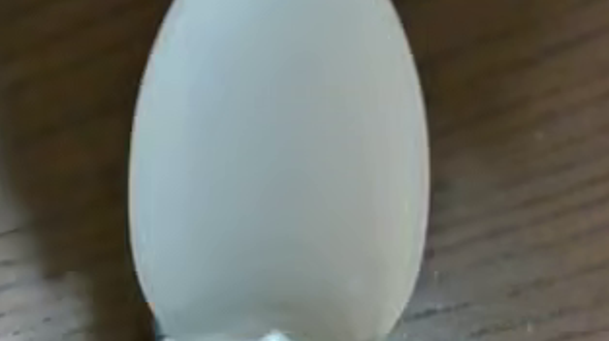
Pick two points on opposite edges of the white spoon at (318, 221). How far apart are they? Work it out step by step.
Actual size ~ 3.8 cm
Endpoints: (128, 221), (427, 221)
Size in pixels = 427 - 128 = 299 px
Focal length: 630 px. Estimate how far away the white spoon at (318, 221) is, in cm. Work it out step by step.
Distance = focal length * actual size / size in pixels = 630 * 3.8 / 299 = 8.0 cm
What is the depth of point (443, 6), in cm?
7.2
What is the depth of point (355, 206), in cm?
7.8
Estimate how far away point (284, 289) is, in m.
0.08
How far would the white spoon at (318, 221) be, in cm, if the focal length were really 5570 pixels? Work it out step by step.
Distance = focal length * actual size / size in pixels = 5570 * 3.8 / 299 = 70.8 cm
